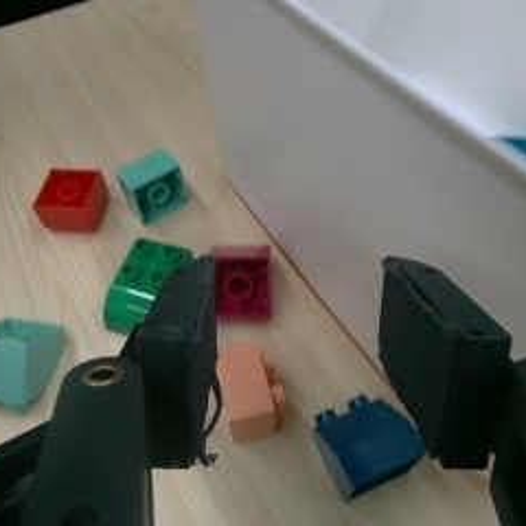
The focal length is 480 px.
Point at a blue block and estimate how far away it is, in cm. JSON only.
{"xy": [364, 446], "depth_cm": 17.5}
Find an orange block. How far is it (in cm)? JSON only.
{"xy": [248, 393], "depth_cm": 18.8}
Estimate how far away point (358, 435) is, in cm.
18.1
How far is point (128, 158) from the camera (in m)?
0.318
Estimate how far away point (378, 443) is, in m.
0.175
